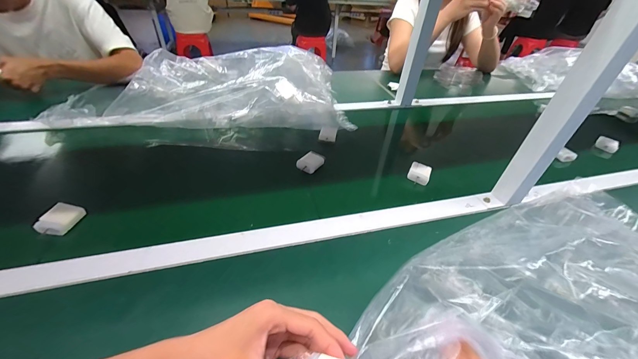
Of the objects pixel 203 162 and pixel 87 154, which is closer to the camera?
pixel 87 154

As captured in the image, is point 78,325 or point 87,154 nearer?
point 78,325

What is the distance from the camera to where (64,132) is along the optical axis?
65.3 cm

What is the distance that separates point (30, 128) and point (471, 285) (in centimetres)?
97.4

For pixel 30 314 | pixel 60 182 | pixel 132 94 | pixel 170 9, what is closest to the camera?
pixel 30 314

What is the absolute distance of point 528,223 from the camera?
464mm

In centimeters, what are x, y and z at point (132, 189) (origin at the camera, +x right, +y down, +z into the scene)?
(-48.5, 2.6, 71.0)

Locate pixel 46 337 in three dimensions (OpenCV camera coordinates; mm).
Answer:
(-326, 189, 327)

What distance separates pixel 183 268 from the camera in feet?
1.28

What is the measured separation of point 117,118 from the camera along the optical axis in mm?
674

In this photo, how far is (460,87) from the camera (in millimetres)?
1022

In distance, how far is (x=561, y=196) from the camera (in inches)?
21.93

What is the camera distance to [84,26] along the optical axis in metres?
0.83

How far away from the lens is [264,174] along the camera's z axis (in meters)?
0.81

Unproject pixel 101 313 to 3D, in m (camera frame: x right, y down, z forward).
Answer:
(-0.273, 0.168, 0.343)

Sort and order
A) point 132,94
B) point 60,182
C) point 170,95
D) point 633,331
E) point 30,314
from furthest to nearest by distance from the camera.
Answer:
point 170,95 → point 132,94 → point 60,182 → point 30,314 → point 633,331

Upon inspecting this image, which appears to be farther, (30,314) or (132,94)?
(132,94)

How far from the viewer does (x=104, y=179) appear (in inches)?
26.05

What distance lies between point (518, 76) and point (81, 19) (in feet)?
5.31

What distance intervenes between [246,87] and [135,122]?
299 millimetres

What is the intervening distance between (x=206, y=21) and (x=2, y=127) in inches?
87.97

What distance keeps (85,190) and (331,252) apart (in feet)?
1.98

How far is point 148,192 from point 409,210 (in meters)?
0.68
